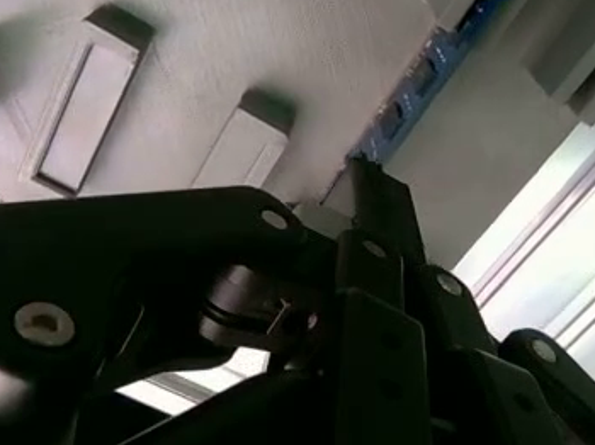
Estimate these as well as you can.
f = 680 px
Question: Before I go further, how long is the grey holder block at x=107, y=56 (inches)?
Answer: about 2.3 in

